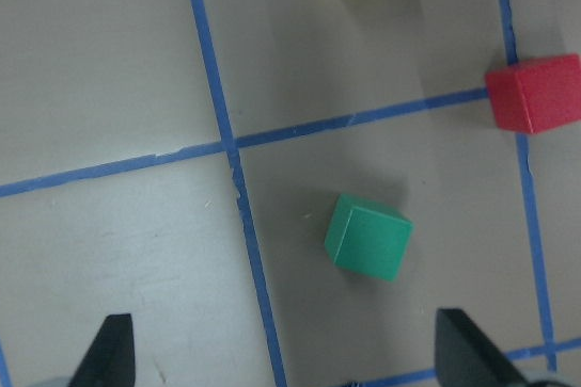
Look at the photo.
fingertips to the red block, full move in tool frame pls
[1] left 20 centimeters, up 7 centimeters, forward 21 centimeters
[2] right 20 centimeters, down 7 centimeters, forward 21 centimeters
[3] right 20 centimeters, up 7 centimeters, forward 21 centimeters
[4] left 20 centimeters, down 7 centimeters, forward 21 centimeters
[3] right 20 centimeters, up 7 centimeters, forward 21 centimeters

How far ahead, along the approach direction, is the green cube from the gripper fingers?
[1] 38 centimeters
[2] 21 centimeters
[2] 21 centimeters

Must the end effector translate rightward to align with the green cube?
[1] Yes
[2] No
[1] Yes

